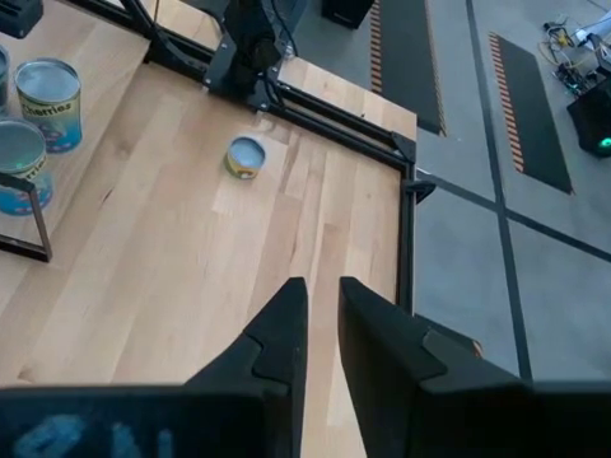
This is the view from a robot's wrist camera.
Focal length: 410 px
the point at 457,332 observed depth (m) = 1.9
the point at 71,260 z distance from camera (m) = 0.5
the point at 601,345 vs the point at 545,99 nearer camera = point at 601,345
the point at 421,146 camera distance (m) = 2.4
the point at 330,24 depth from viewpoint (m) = 2.6
